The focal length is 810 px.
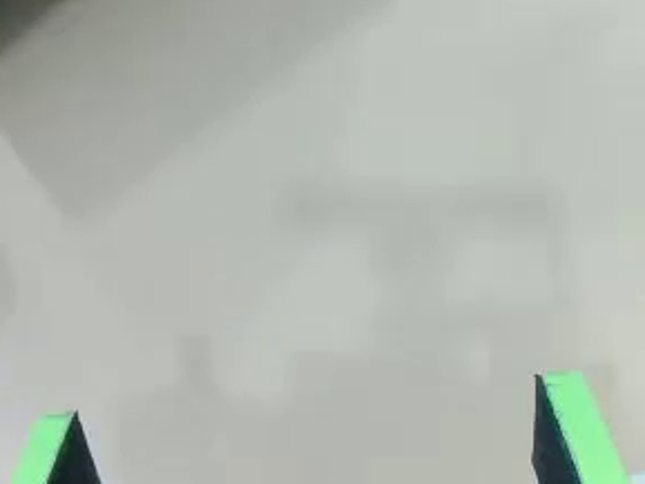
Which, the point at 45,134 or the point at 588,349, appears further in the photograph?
the point at 45,134

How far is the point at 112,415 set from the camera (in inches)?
10.11

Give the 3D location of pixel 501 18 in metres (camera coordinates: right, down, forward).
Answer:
(0.057, -0.070, 0.245)

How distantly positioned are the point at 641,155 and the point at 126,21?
174 mm

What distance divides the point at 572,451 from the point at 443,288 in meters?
0.128

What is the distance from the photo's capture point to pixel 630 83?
240mm

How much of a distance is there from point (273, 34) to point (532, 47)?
8.3cm

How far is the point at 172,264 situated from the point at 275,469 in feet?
0.239

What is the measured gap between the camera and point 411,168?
0.248m

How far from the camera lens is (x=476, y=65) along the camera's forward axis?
246 mm

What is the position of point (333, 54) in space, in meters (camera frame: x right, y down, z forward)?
(0.004, -0.059, 0.252)

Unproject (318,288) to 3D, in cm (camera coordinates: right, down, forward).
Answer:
(-0.1, 1.5, 25.0)

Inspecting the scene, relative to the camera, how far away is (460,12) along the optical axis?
247mm

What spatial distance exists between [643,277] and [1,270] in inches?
8.29

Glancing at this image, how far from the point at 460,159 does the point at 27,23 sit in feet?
0.512

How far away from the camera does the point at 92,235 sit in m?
0.260

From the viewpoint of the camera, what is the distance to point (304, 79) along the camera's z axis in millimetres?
253

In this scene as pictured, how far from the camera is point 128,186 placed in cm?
25.9

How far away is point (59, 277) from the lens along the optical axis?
26.1cm
